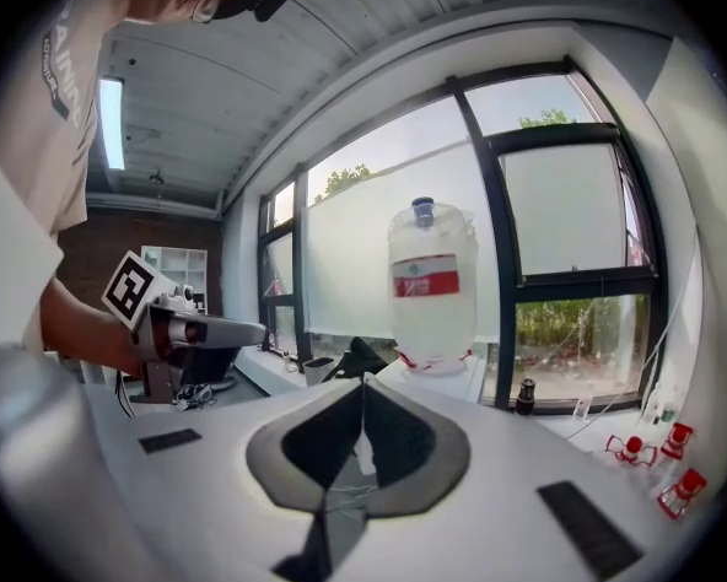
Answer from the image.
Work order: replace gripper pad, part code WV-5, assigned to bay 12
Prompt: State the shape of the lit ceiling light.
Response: A long, narrow rectangle

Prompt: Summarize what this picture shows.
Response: A fisheye view from a gripper shows a large clear water jug in front of dark-framed windows, with a person's arm beside a handheld device on the left and red-capped bottles on the right.

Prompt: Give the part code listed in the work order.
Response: The part code listed is WV-5.

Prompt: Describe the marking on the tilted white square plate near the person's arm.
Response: It has a black-and-white square pattern that looks like a fiducial marker.

Prompt: From this vantage point, how far off is point column 446, row 205? A rough figure will do. Spell it out.
Response: Forty-five centimetres.

Prompt: Tell me how much more distant the spot at column 526, row 398 is than the bottle at column 429, row 297. A rough figure will do. Spell it out.
Response: Twenty centimetres.

